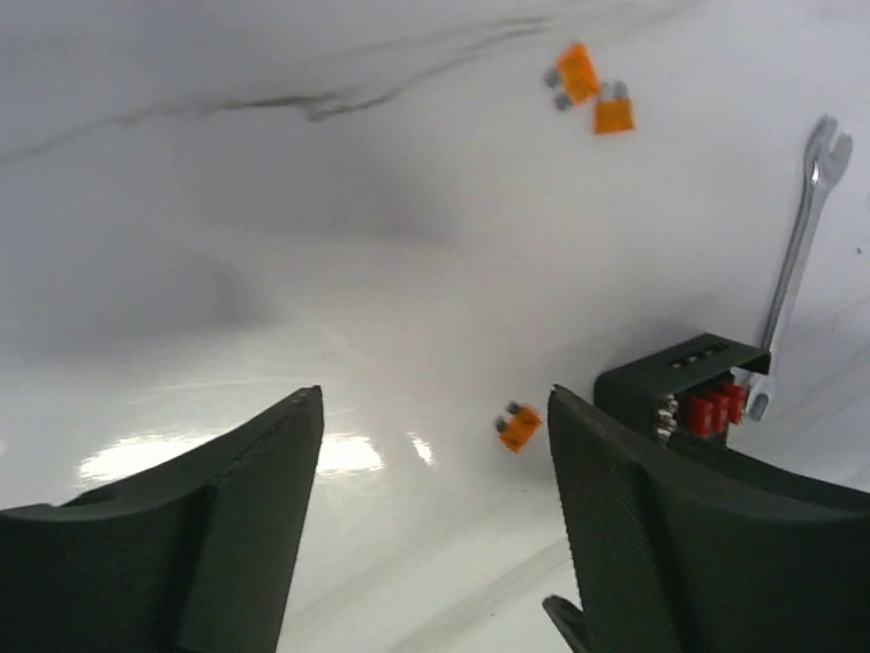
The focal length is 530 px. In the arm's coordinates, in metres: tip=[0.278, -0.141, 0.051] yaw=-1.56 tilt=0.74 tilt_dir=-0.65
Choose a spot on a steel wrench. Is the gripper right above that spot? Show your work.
Steel wrench: at (825, 163)
Where the gripper would land: (354, 345)
Error right in the image ≈ 0.271 m
Error up in the image ≈ 0.059 m
Image right, in the arm's axes = (cos(yaw), sin(yaw)) = (cos(-1.56), sin(-1.56)) = (0.011, -1.000)
Image up, in the arm's axes = (-sin(yaw), cos(yaw)) = (1.000, 0.011)
Move = error right × image right + error up × image up = 0.271 × (0.011, -1.000) + 0.059 × (1.000, 0.011) = (0.062, -0.270) m
Goal = tip + move = (0.278, -0.141) + (0.062, -0.270) = (0.340, -0.411) m
Length of the move = √(0.062² + (-0.270)²) = 0.277 m
Lined up (within 0.02 m)? 0.277 ≥ 0.02, so no
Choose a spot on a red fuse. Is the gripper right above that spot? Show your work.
Red fuse: at (699, 425)
Where the gripper would land: (354, 345)
Error right in the image ≈ 0.155 m
Error up in the image ≈ -0.057 m
Image right, in the arm's axes = (cos(yaw), sin(yaw)) = (cos(-1.56), sin(-1.56)) = (0.011, -1.000)
Image up, in the arm's axes = (-sin(yaw), cos(yaw)) = (1.000, 0.011)
Move = error right × image right + error up × image up = 0.155 × (0.011, -1.000) + (-0.057) × (1.000, 0.011) = (-0.055, -0.156) m
Goal = tip + move = (0.278, -0.141) + (-0.055, -0.156) = (0.223, -0.297) m
Length of the move = √((-0.055)² + (-0.156)²) = 0.165 m
Lined up (within 0.02 m)? 0.165 ≥ 0.02, so no
